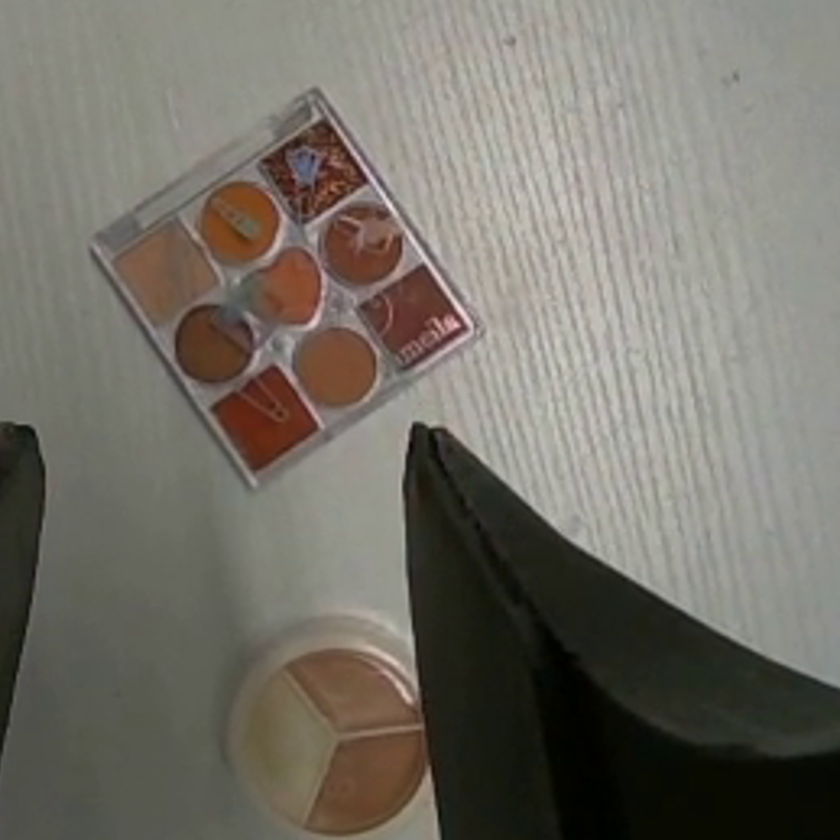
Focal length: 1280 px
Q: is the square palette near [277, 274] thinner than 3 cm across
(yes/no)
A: no
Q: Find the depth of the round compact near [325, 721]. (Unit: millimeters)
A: 283 mm
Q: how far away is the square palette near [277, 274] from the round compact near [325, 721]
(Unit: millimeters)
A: 103 mm
